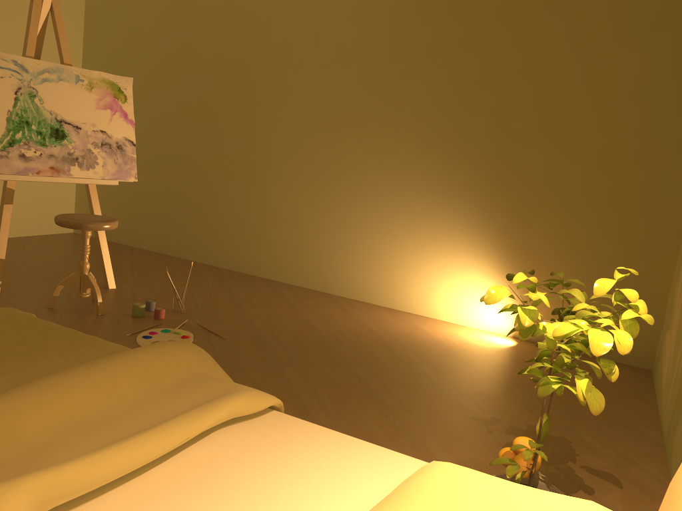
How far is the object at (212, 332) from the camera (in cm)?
343.9
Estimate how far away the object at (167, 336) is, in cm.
321.2
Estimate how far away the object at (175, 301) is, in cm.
372.0
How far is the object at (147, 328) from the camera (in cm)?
333.5
